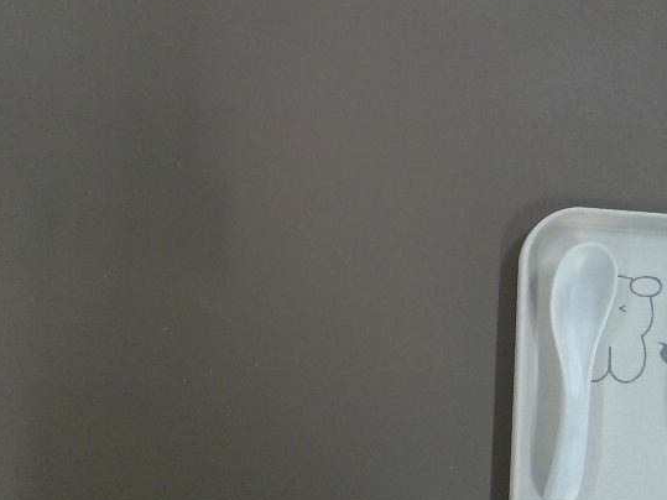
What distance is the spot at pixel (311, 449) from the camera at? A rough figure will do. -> around 0.32 m
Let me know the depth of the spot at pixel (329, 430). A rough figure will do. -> around 0.32 m
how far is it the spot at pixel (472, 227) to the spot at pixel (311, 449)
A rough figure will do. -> around 0.16 m
